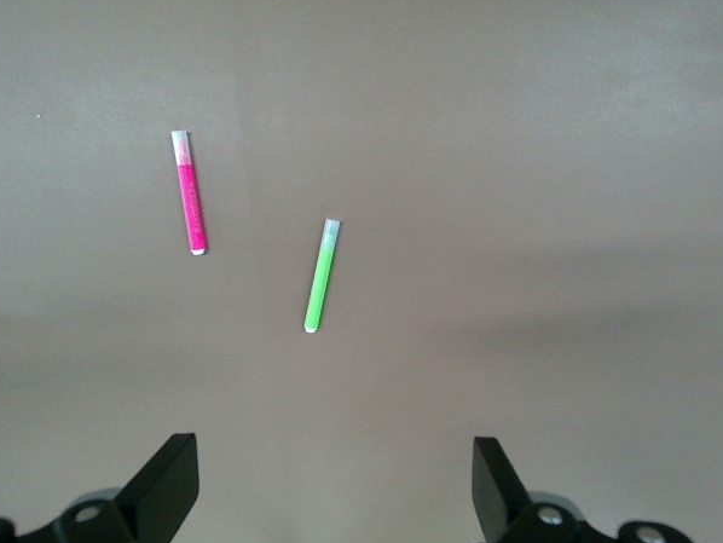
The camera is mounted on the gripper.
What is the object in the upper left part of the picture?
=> It is a bright pink pen or marker with a pale cap.
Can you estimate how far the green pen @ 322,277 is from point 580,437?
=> 381 mm
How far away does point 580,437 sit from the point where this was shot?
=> 576 mm
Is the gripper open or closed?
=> Wide open
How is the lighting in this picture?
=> Soft and slightly dim
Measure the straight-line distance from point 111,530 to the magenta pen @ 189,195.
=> 449 mm
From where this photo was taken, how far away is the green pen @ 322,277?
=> 528 mm
